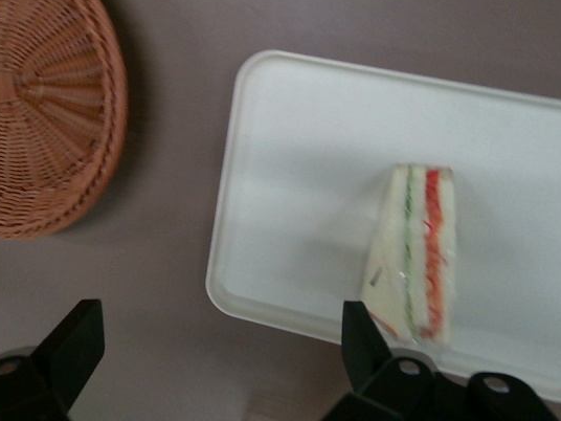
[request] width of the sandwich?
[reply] 7.3 cm
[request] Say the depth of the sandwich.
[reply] 37.0 cm
